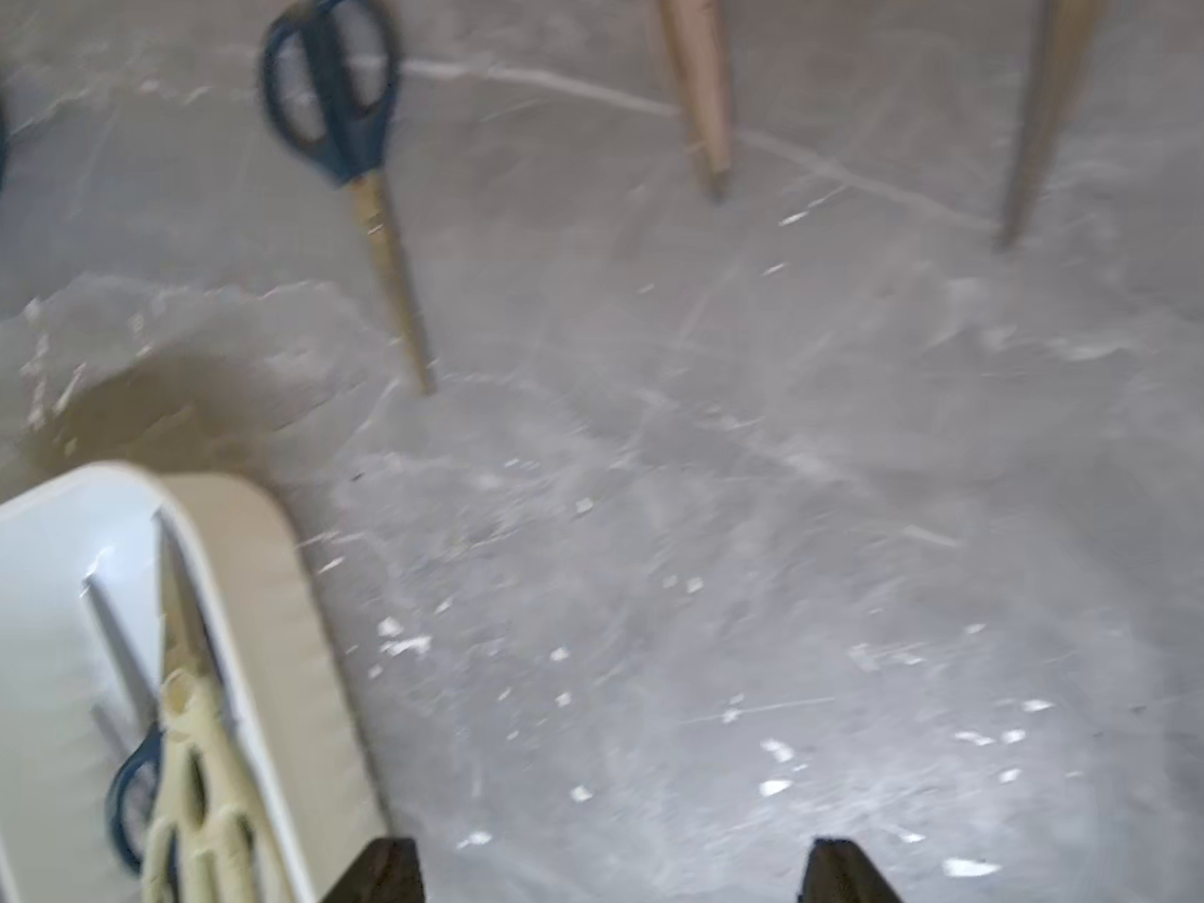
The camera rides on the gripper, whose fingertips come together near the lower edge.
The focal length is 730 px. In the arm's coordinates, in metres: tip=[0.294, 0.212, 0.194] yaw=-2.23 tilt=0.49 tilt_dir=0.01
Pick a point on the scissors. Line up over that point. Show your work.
Scissors: at (348, 146)
Spot straight below the gripper: (761, 564)
Gap right in the picture: about -0.173 m
Gap up in the picture: about 0.156 m
Picture right, in the arm's axes = (cos(yaw), sin(yaw)) = (cos(-2.23), sin(-2.23)) = (-0.612, -0.790)
Picture up, in the arm's axes = (-sin(yaw), cos(yaw)) = (0.790, -0.612)
Move = gap right * picture right + gap up * picture up = -0.173 * (-0.612, -0.790) + 0.156 * (0.790, -0.612) = (0.229, 0.041) m
Goal = tip + move = (0.294, 0.212) + (0.229, 0.041) = (0.523, 0.253) m
Length of the move = sqrt(0.229^2 + 0.041^2) = 0.233 m
Lined up before moving (within 0.02 m)? 0.233 >= 0.02, so no
